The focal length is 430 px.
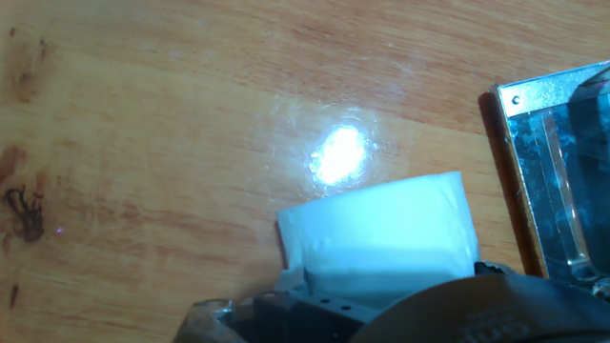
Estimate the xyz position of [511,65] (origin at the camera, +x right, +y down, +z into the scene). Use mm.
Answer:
(124, -68, 269)

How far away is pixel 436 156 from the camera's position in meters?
0.26

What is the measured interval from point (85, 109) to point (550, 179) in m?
0.28

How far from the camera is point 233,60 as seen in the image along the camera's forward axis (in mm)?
265

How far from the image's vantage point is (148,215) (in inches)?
9.99

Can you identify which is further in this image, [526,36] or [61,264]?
[526,36]

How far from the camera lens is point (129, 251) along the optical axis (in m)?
0.25

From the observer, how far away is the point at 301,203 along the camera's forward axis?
10.10 inches

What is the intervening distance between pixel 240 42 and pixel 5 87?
5.66 inches

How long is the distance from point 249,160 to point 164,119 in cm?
5.7

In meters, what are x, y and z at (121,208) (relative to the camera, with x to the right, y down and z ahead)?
(-0.111, 0.020, 0.254)

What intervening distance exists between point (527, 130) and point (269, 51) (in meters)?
0.16

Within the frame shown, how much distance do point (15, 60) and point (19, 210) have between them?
0.298 ft

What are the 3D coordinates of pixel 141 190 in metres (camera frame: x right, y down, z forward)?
(-0.100, 0.009, 0.255)

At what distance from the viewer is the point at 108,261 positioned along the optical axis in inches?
9.87

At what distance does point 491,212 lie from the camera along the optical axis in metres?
0.26

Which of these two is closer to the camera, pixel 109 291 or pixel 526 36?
pixel 109 291

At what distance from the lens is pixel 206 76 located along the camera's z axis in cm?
26.3

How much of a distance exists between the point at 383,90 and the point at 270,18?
83 millimetres

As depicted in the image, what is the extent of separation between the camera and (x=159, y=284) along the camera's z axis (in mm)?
250
